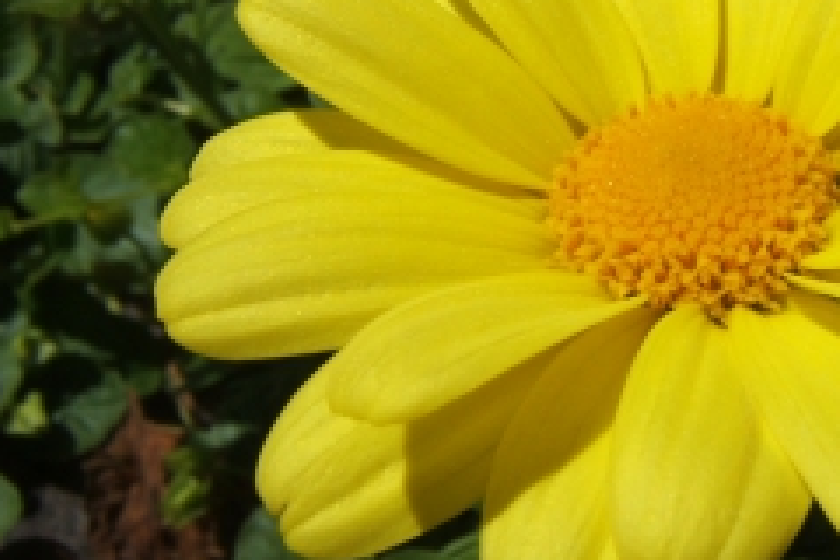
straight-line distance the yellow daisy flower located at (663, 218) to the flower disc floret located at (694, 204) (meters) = 0.002
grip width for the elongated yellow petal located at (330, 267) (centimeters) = 0.9
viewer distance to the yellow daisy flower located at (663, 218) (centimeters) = 15.7
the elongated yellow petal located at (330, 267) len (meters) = 0.022
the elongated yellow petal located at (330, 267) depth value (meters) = 0.148
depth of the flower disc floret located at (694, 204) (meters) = 0.157
